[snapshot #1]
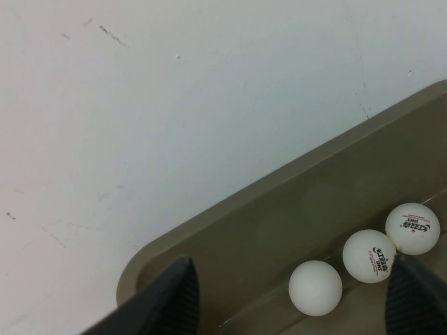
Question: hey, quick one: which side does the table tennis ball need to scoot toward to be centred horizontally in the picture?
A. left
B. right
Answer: A. left

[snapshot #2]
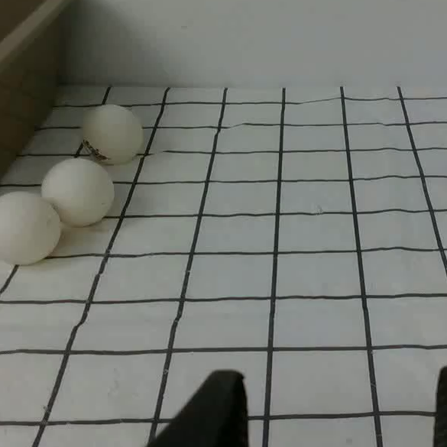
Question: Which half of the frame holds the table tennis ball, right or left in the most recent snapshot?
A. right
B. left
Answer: B. left

